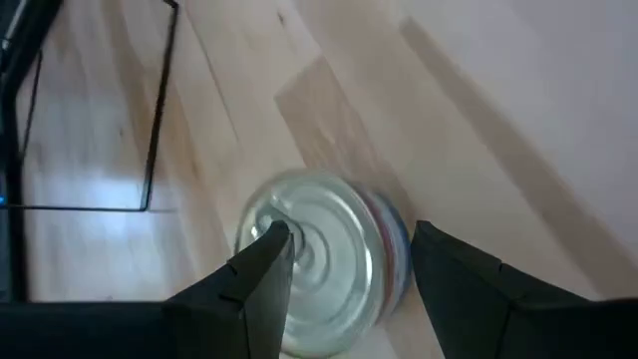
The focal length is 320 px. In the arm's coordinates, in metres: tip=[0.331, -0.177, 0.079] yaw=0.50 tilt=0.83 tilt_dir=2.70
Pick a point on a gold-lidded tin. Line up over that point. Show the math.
Gold-lidded tin: at (324, 261)
Where the gripper would land: (385, 246)
Error right in the image ~ -0.028 m
Error up in the image ~ -0.005 m
Image right, in the arm's axes = (cos(yaw), sin(yaw)) = (cos(0.50), sin(0.50)) = (0.878, 0.479)
Image up, in the arm's axes = (-sin(yaw), cos(yaw)) = (-0.479, 0.878)
Move = error right * image right + error up * image up = -0.028 * (0.878, 0.479) + (-0.005) * (-0.479, 0.878) = (-0.022, -0.018) m
Target = tip + move = (0.331, -0.177) + (-0.022, -0.018) = (0.309, -0.195) m
Distance to move = sqrt((-0.022)**2 + (-0.018)**2) = 0.028 m
Lined up already (within 0.02 m)? 0.028 >= 0.02, so no
